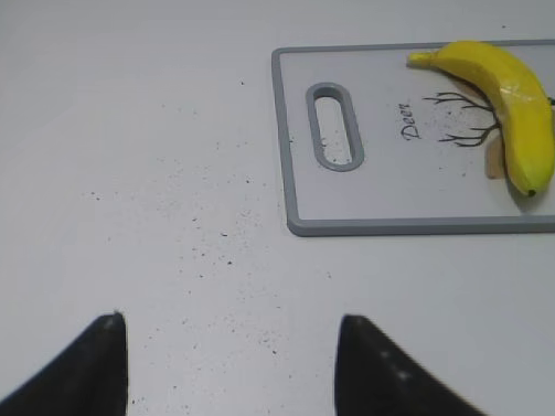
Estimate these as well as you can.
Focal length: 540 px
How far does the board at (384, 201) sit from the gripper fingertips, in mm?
The board at (384, 201) lies roughly 323 mm from the fingertips.
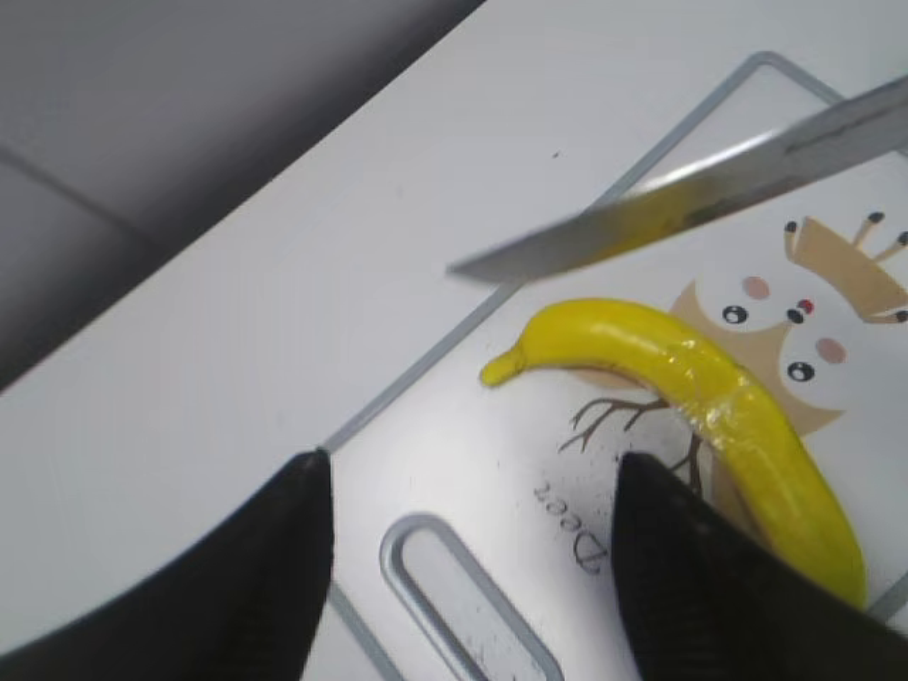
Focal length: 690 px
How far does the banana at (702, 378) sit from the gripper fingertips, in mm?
The banana at (702, 378) lies roughly 208 mm from the fingertips.
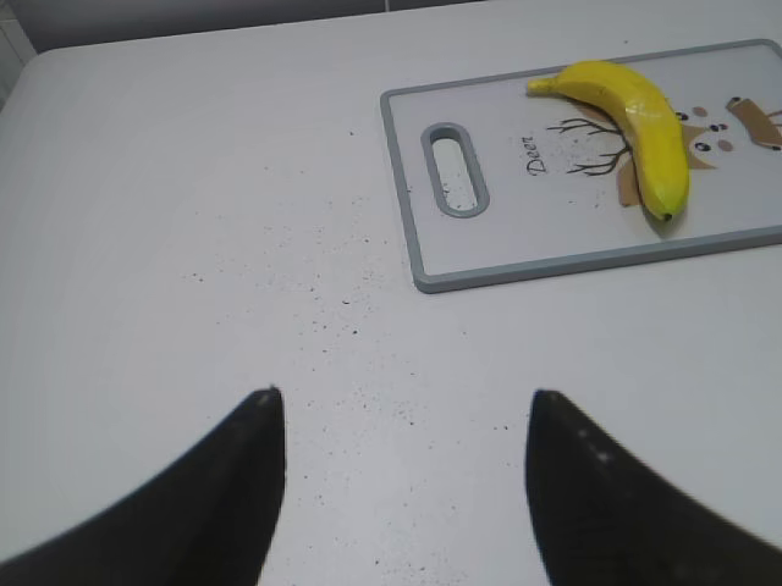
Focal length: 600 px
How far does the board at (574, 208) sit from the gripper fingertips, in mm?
The board at (574, 208) lies roughly 352 mm from the fingertips.
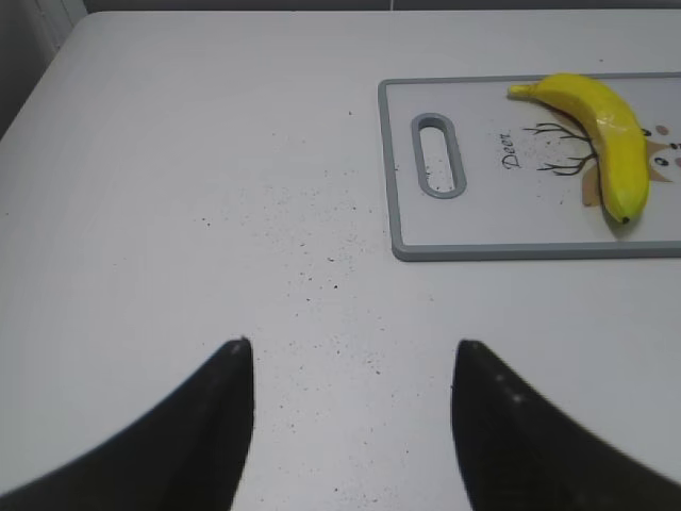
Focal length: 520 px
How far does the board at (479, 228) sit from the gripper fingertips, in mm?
The board at (479, 228) lies roughly 317 mm from the fingertips.
